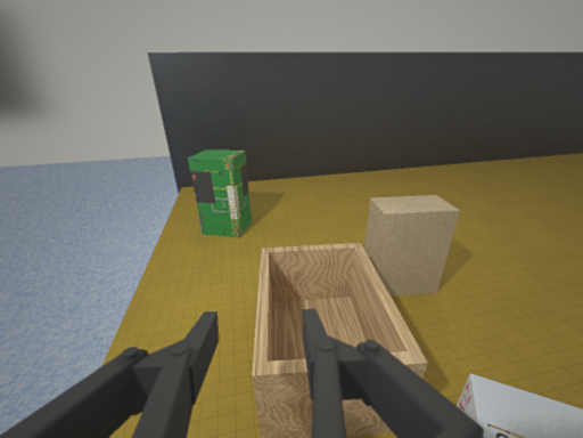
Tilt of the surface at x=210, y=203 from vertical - 0 degrees
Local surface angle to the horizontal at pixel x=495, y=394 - 0 degrees
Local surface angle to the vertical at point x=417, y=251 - 0 degrees
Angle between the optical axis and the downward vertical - 64 degrees
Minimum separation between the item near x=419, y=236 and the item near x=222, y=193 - 208 millimetres
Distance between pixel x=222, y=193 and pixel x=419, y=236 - 289 millimetres
